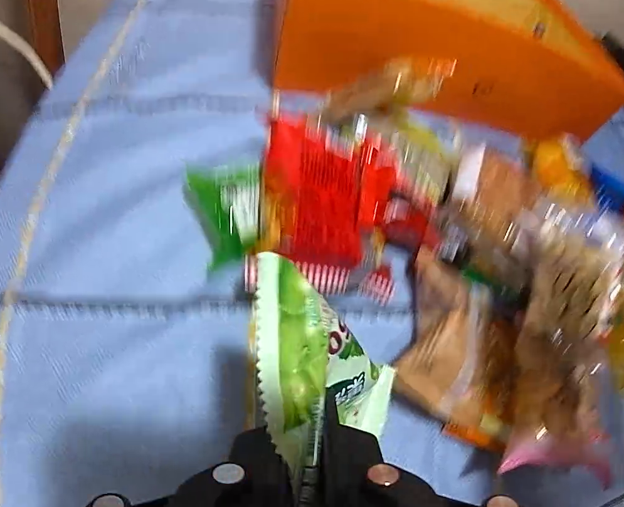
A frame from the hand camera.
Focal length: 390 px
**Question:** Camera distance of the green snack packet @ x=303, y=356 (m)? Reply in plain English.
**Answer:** The green snack packet @ x=303, y=356 has a depth from the camera of 0.105 metres.

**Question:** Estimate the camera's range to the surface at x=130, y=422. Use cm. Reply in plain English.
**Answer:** The surface at x=130, y=422 has a depth from the camera of 17.4 centimetres.

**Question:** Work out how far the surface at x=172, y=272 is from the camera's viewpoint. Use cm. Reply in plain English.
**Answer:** The surface at x=172, y=272 sits 21.6 centimetres from the camera.

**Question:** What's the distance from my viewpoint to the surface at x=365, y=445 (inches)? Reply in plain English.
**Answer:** From the lens, the surface at x=365, y=445 is about 3.4 inches away.

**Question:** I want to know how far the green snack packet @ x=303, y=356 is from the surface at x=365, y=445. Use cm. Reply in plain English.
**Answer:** The surface at x=365, y=445 lies at a distance from the green snack packet @ x=303, y=356 of about 3.1 centimetres.

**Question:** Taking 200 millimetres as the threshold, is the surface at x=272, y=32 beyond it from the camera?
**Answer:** yep

